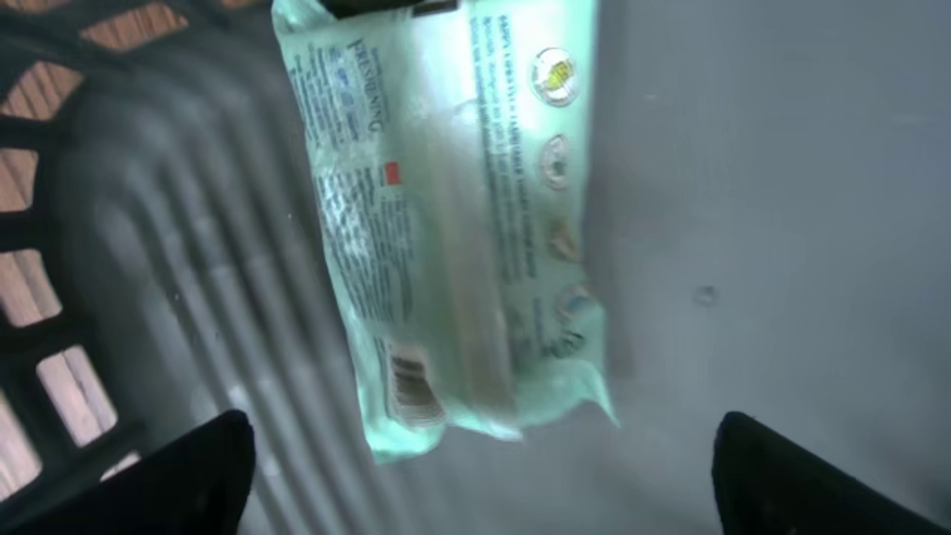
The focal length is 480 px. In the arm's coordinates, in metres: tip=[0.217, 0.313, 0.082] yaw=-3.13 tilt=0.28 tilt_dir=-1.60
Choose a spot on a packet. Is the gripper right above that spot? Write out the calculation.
Packet: at (443, 95)
Spot straight below the gripper: (472, 384)
Error right in the image ≈ -0.007 m
Error up in the image ≈ 0.068 m
Image right, in the arm's axes = (cos(yaw), sin(yaw)) = (cos(-3.13), sin(-3.13)) = (-1.000, -0.012)
Image up, in the arm's axes = (-sin(yaw), cos(yaw)) = (0.012, -1.000)
Move = error right × image right + error up × image up = -0.007 × (-1.000, -0.012) + 0.068 × (0.012, -1.000) = (0.008, -0.068) m
Goal = tip + move = (0.217, 0.313) + (0.008, -0.068) = (0.225, 0.245) m
Distance to move = √(0.008² + (-0.068)²) = 0.068 m
Lined up (within 0.02 m)? 0.068 ≥ 0.02, so no
